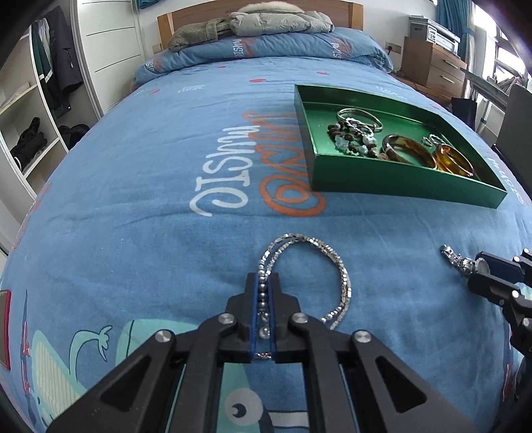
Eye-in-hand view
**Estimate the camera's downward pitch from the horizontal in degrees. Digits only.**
52

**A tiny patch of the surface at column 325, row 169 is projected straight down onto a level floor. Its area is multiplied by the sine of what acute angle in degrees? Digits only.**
4

